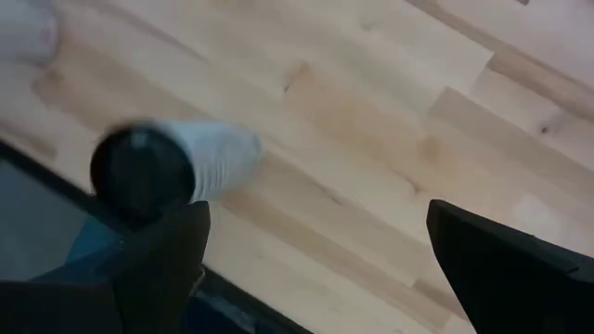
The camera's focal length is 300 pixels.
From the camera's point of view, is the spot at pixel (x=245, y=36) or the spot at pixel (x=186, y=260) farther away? The spot at pixel (x=245, y=36).
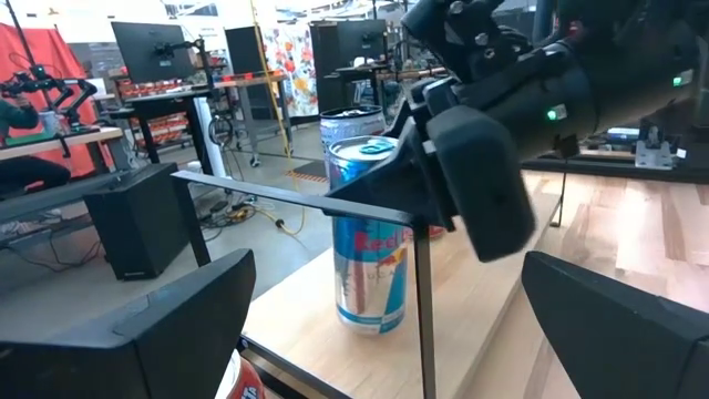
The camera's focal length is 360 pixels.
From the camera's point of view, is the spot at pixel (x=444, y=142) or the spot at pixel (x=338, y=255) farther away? The spot at pixel (x=338, y=255).
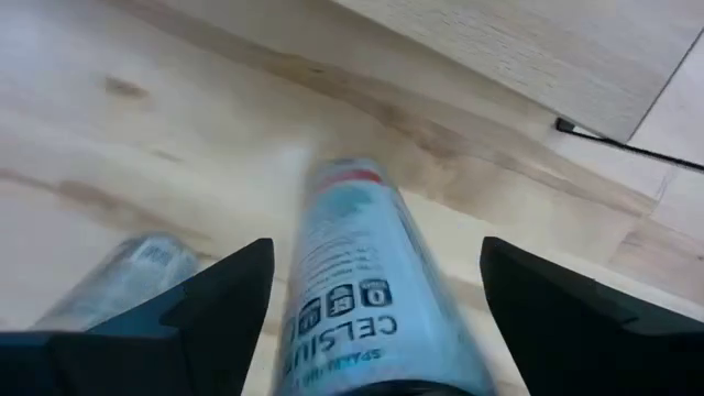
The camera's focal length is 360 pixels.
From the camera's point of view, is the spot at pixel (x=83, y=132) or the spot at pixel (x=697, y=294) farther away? The spot at pixel (x=697, y=294).
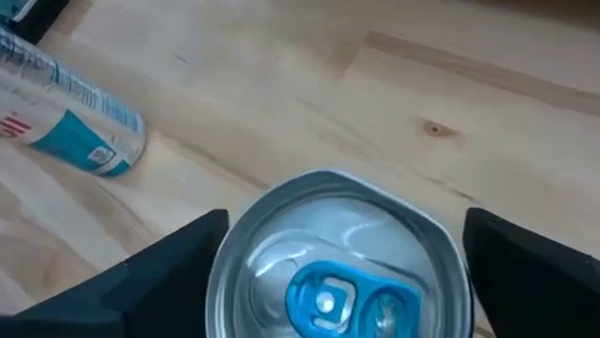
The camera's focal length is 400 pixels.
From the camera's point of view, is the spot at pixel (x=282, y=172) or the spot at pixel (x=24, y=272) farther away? The spot at pixel (x=24, y=272).
